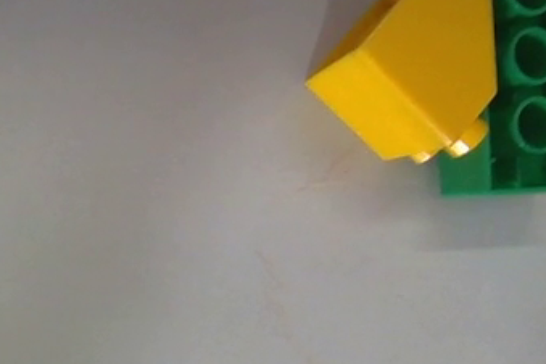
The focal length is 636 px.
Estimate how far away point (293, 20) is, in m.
0.157
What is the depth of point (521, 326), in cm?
16.7
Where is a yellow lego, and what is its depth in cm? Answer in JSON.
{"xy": [403, 76], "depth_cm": 12.8}
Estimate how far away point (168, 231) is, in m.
0.150
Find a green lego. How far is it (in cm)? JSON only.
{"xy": [528, 57], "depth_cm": 14.8}
